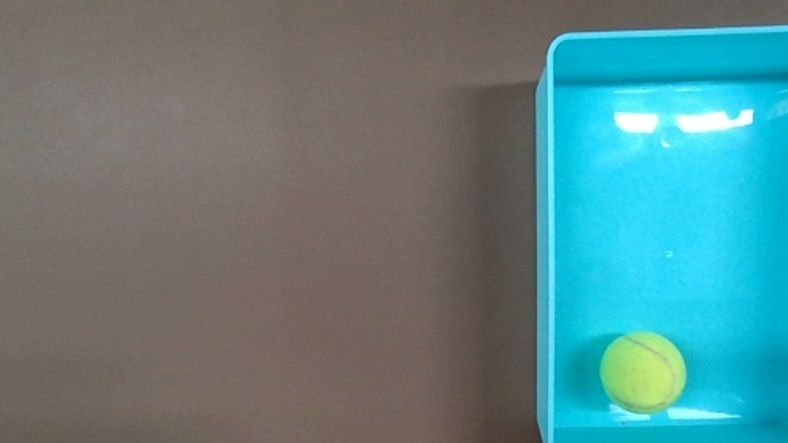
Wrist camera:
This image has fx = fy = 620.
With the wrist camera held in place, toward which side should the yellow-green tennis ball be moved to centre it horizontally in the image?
Left.

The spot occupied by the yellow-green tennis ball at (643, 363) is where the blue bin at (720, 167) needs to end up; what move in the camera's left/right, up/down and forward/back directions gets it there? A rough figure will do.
80 mm left, then 161 mm down, then 39 mm back.

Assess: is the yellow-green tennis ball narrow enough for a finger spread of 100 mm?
Yes.

